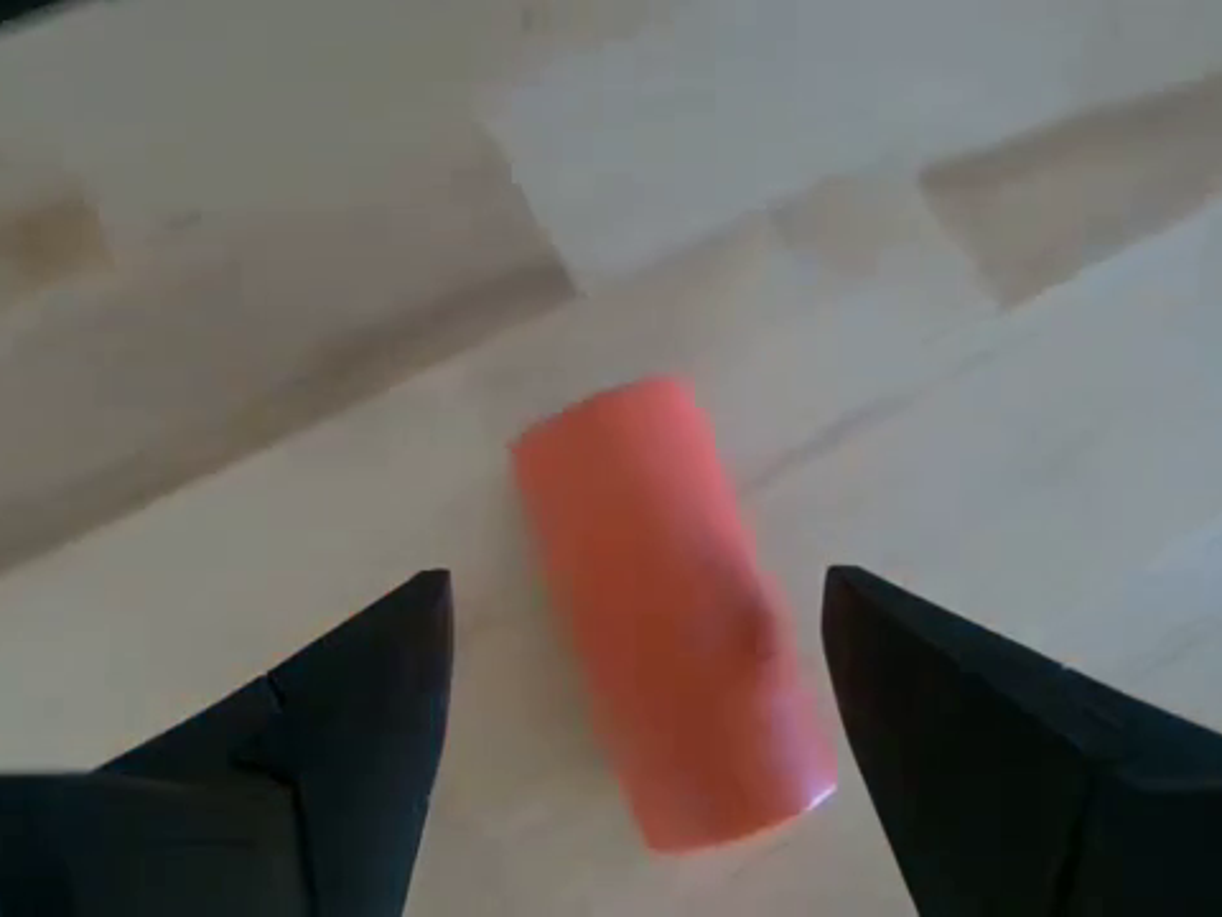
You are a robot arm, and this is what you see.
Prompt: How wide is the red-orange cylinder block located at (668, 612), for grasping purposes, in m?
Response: 0.034 m

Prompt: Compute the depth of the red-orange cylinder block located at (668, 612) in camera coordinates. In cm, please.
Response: 12.6 cm

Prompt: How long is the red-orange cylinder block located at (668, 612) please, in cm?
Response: 7.0 cm

